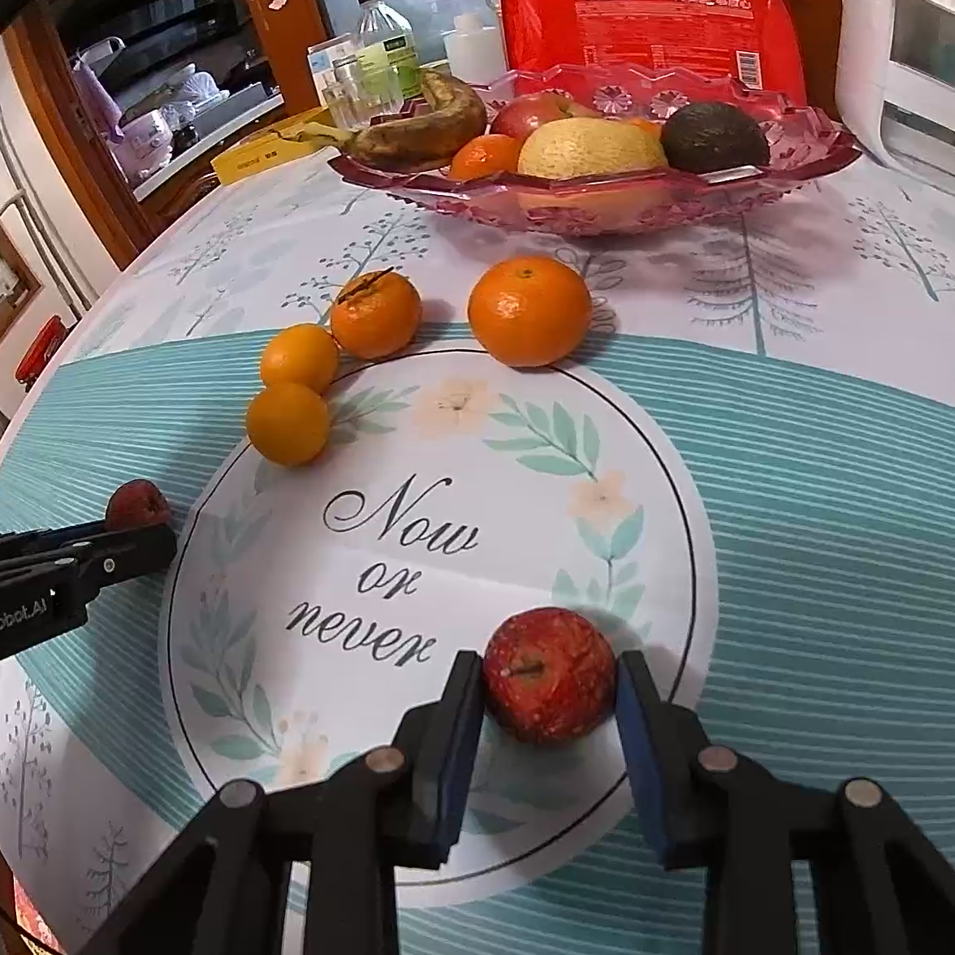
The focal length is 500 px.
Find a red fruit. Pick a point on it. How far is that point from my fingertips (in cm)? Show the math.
Where the fingertips would meet: pixel (552, 672), depth ≈ 12.9 cm
Red fruit: pixel (548, 667), depth ≈ 10.4 cm
Forward = object depth - fingertip depth = 10.4 - 12.9 = -2.5 cm
Right of the fingertips ≈ -0.1 cm
Down from the fingertips ≈ -0.8 cm
Distance = √(forward² + right² + down²) = √((-2.5)² + (-0.1)² + (-0.8)²) = 2.6 cm
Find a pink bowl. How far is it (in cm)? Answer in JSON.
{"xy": [810, 146], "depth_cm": 17.7}
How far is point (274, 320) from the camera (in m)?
0.229
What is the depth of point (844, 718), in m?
0.115
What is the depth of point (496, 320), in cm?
16.0
